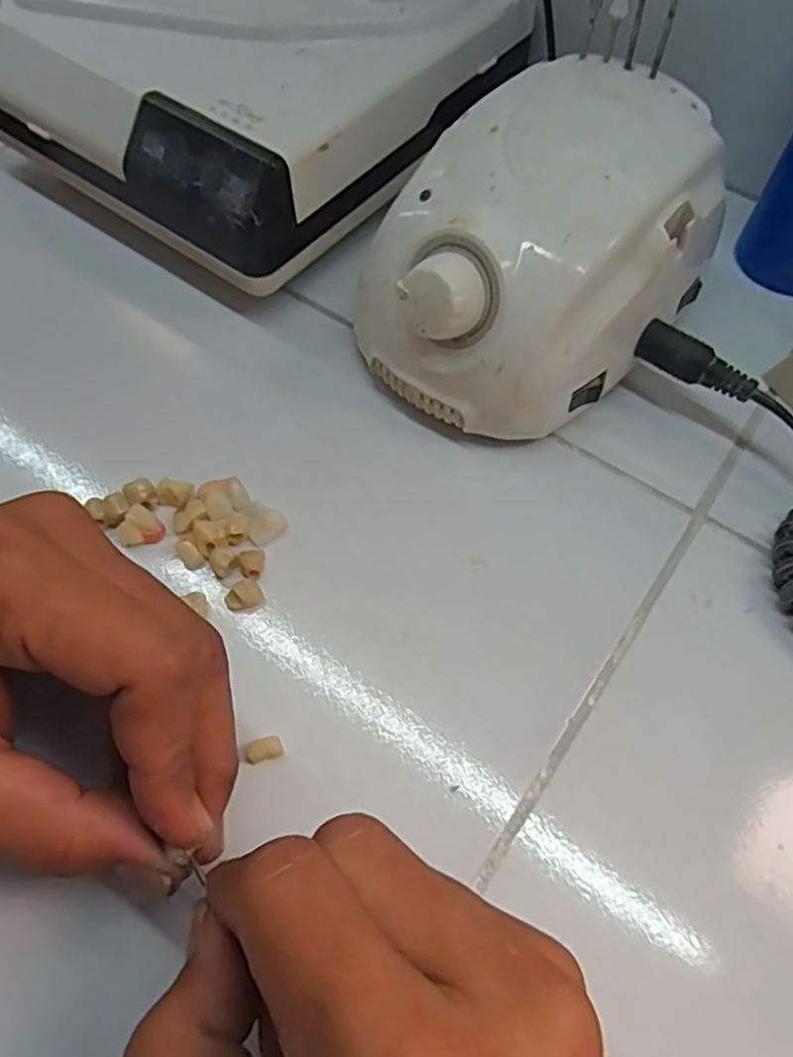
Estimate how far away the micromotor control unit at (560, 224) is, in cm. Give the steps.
Edges: (684, 85), (405, 401)
Physical span ≈ 16.6 cm
Apparent span = √((684 − 405)² + (401 − 85)²) = 422 px
Focal length ≈ 690 px
Distance = focal length × physical span ÷ apparent span = 690 × 16.6 ÷ 422 = 27.1 cm
